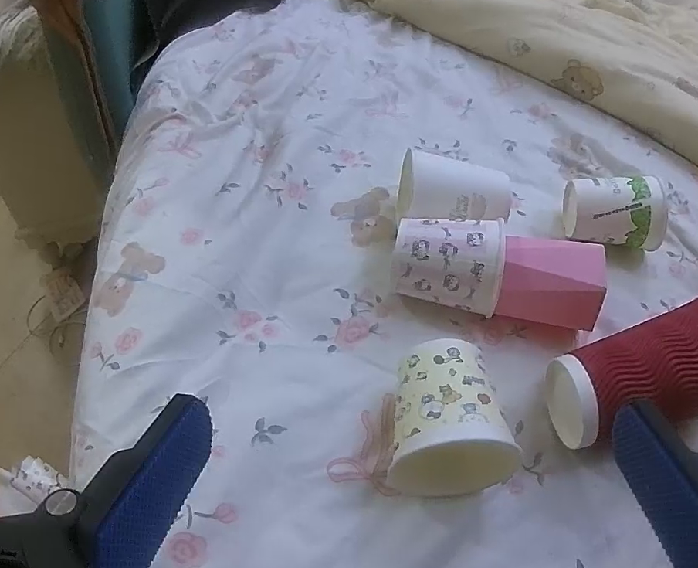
> Find the depth of the pink-printed white cup at pixel (446,265). (in centimetres) No need to be exact. Just the number.
31
> Need to know how much deeper the flowered bed sheet at pixel (267,140) is than the green-banded cup at pixel (618,214). (in centimetres) No need to be exact. Just the number.
11
> camera to the yellow cartoon cup at pixel (450,416) distance pls
(in centimetres) No need to be exact. Just the number.
22
> Check: the plain white cup at pixel (454,191) nearer than 20 cm to camera?
nope
> Please determine how far apart the yellow cartoon cup at pixel (450,416) and the pink faceted cup at pixel (551,284) are. (in centimetres) No need to be exact. Just the number.
13
> distance the pink-printed white cup at pixel (446,265) and the flowered bed sheet at pixel (267,140)
(in centimetres) No need to be exact. Just the number.
25
> Let me know the depth of the red ribbed cup at pixel (661,370). (in centimetres) No need to be exact. Just the number.
23
> Is it more than 32 cm from the camera to the cream bear-print duvet at pixel (676,23)?
yep
